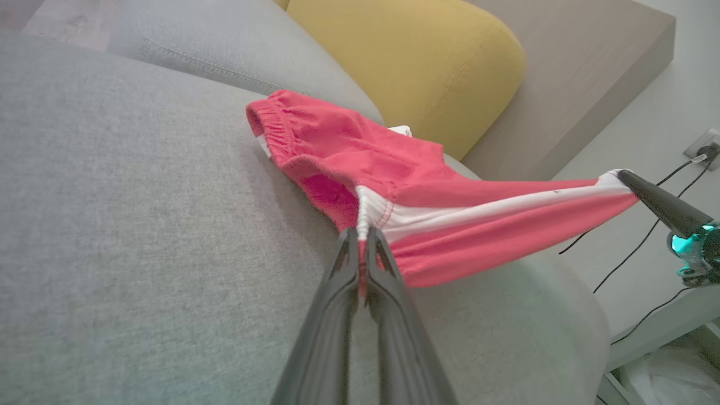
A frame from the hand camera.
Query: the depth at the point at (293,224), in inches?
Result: 7.1
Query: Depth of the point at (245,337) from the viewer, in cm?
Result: 12.0
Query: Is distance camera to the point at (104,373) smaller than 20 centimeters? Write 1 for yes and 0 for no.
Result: 1
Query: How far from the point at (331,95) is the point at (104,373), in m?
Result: 0.593
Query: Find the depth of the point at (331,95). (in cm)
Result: 59.1
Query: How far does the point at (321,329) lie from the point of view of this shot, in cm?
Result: 6.4
